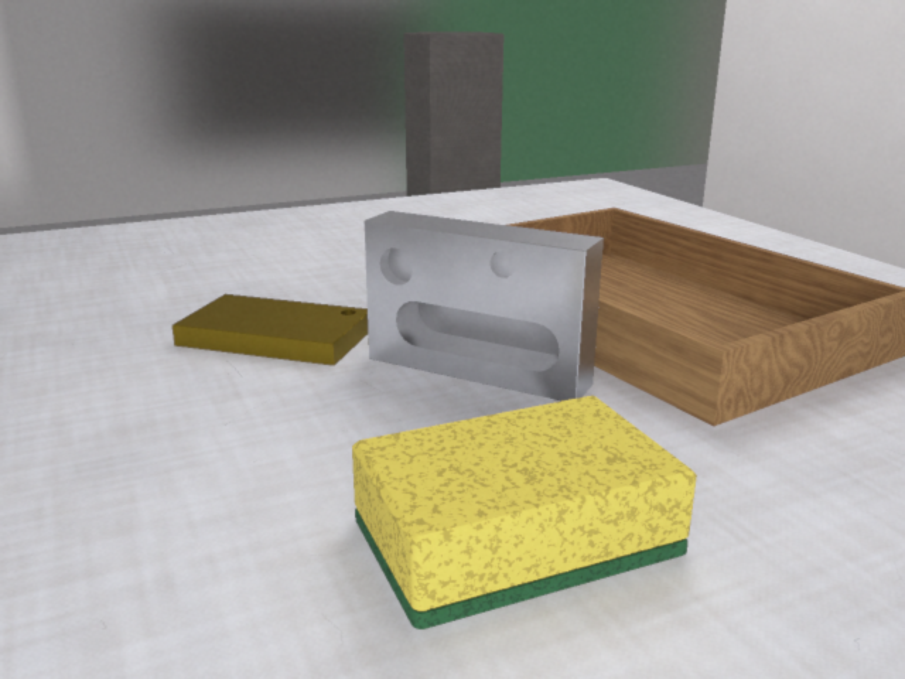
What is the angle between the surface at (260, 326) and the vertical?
90°

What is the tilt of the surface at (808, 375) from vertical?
0°

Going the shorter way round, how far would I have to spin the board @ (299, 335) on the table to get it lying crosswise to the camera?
16°

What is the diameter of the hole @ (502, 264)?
0.5 inches

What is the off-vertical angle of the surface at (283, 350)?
0°

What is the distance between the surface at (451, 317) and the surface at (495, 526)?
7.9 inches

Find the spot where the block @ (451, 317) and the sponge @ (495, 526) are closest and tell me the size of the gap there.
2.2 inches

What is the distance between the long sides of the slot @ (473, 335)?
1.0 inches

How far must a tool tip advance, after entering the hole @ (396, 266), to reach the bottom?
0.3 inches

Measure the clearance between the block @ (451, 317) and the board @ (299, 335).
0.5 inches

